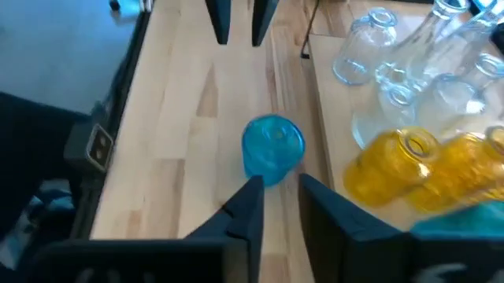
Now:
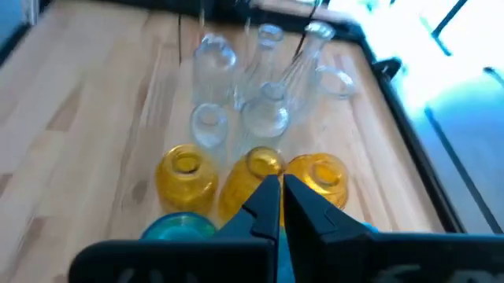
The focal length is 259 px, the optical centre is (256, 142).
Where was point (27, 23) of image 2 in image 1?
[145, 8]
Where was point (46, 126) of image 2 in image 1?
[196, 112]
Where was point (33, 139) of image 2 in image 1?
[190, 126]
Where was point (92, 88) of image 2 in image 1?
[223, 72]
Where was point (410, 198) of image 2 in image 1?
out of view
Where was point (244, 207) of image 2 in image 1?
on the gripper
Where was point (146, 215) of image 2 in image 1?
hidden
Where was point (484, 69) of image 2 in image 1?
out of view
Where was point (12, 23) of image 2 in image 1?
[133, 12]
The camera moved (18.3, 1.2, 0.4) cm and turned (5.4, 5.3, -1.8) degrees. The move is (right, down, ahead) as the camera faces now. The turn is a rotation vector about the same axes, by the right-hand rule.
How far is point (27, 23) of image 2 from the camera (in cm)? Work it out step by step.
Match in image 1: (145, 8)
Lens distortion: small
With the camera's turn undone = (145, 8) rotated by (-5.4, -5.3, 1.8) degrees = (125, 29)
Parallax in x = 125 - 27 = 98 px
Pixels from centre = 125 - 256 = -131 px
Depth = (focal length * move right - pixels from centre * move ahead) / parallax = (259 * 18.3 - (-131) * 0.4) / 98 = (4739.7 - (-52.4)) / 98 = 4792.1 / 98 = 48.9 cm
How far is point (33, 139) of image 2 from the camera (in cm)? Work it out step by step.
Match in image 1: (190, 126)
Lens distortion: small
With the camera's turn undone = (190, 126) rotated by (-5.4, -5.3, 1.8) degrees = (164, 148)
Parallax in x = 164 - 33 = 131 px
Pixels from centre = 164 - 256 = -92 px
Depth = (focal length * move right - pixels from centre * move ahead) / parallax = (259 * 18.3 - (-92) * 0.4) / 131 = (4739.7 - (-36.8)) / 131 = 4776.5 / 131 = 36.5 cm
